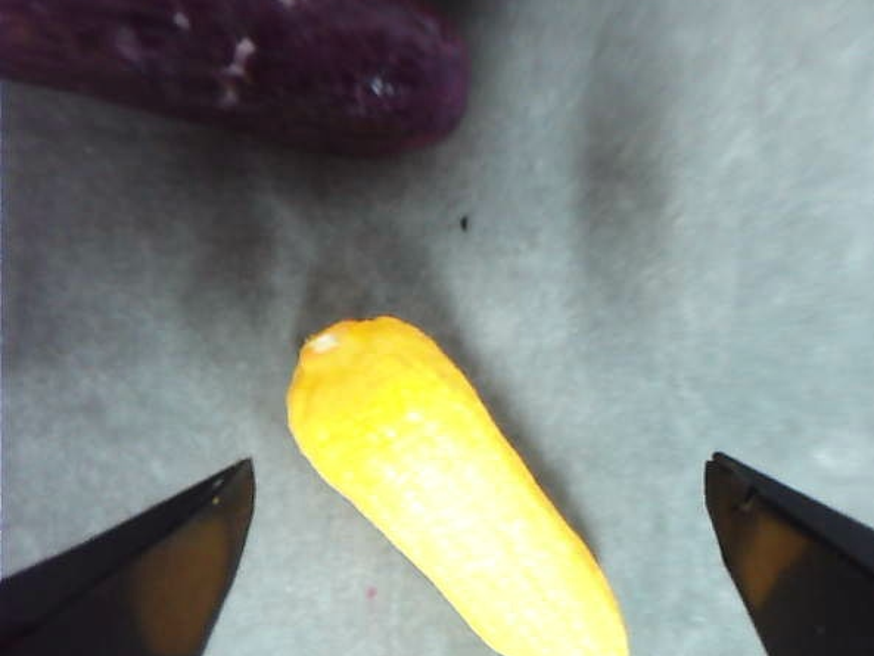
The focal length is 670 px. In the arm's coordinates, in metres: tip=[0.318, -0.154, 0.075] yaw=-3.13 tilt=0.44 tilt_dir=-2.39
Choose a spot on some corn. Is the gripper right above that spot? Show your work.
Corn: pixel (450, 497)
Going straight down, the gripper lands at: (448, 451)
Error right in the picture ≈ 0.000 m
Error up in the picture ≈ -0.011 m
Picture right, in the arm's axes = (cos(yaw), sin(yaw)) = (cos(-3.13), sin(-3.13)) = (-1.000, -0.012)
Picture up, in the arm's axes = (-sin(yaw), cos(yaw)) = (0.012, -1.000)
Move = error right × picture right + error up × picture up = 0.000 × (-1.000, -0.012) + (-0.011) × (0.012, -1.000) = (0.000, 0.011) m
Target = tip + move = (0.318, -0.154) + (0.000, 0.011) = (0.318, -0.143) m
Distance to move = √(0.000² + 0.011²) = 0.011 m
Lined up (within 0.02 m)? 0.011 < 0.02, so yes
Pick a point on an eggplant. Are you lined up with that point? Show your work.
Eggplant: pixel (235, 61)
Going straight down, the gripper lands at: (448, 451)
Error right in the picture ≈ -0.044 m
Error up in the picture ≈ 0.084 m
Picture right, in the arm's axes = (cos(yaw), sin(yaw)) = (cos(-3.13), sin(-3.13)) = (-1.000, -0.012)
Picture up, in the arm's axes = (-sin(yaw), cos(yaw)) = (0.012, -1.000)
Move = error right × picture right + error up × picture up = -0.044 × (-1.000, -0.012) + 0.084 × (0.012, -1.000) = (0.045, -0.083) m
Target = tip + move = (0.318, -0.154) + (0.045, -0.083) = (0.363, -0.237) m
Distance to move = √(0.045² + (-0.083)²) = 0.094 m
Lined up (within 0.02 m)? 0.094 ≥ 0.02, so no
